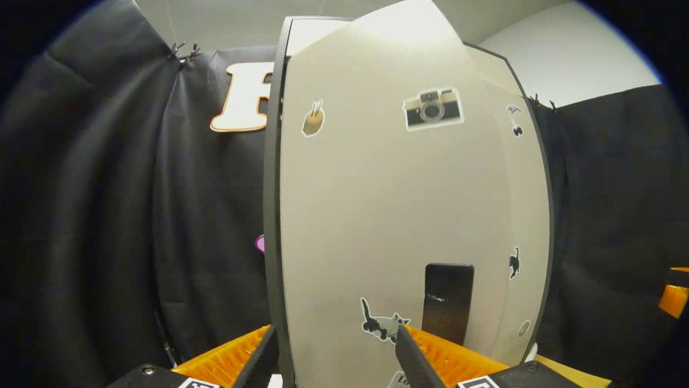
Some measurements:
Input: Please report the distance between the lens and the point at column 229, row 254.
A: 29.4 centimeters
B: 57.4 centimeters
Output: B
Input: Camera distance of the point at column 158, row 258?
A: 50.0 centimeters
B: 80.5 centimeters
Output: A
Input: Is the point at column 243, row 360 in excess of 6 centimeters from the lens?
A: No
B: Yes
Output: B
